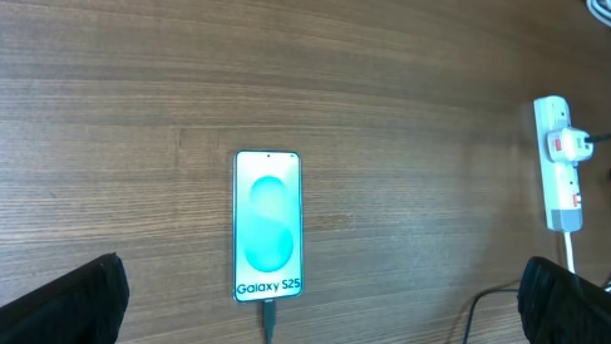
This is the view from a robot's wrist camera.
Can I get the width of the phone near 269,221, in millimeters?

69 millimeters.

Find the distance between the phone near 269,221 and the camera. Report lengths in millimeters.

408 millimeters.

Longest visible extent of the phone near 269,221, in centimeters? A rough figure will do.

14 centimeters.

